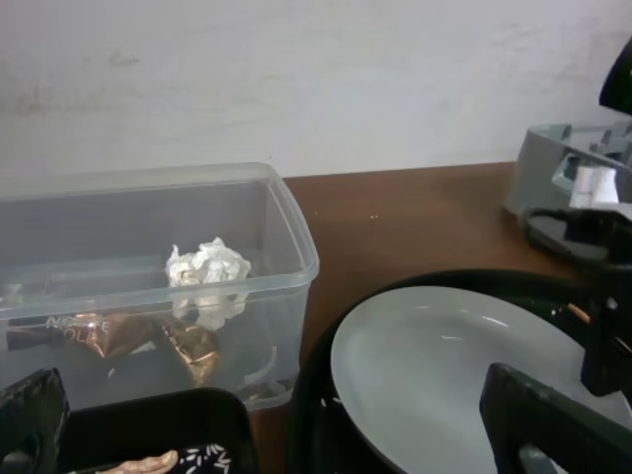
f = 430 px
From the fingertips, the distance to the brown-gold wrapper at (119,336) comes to 17.7 cm.
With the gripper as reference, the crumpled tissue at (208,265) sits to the left.
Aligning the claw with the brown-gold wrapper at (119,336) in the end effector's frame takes 9.1 cm to the left and 8.7 cm down.
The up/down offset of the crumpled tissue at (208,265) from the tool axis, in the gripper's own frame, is 11.1 cm down.
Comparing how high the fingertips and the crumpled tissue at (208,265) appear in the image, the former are lower.
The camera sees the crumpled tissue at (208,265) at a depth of 36.8 cm.
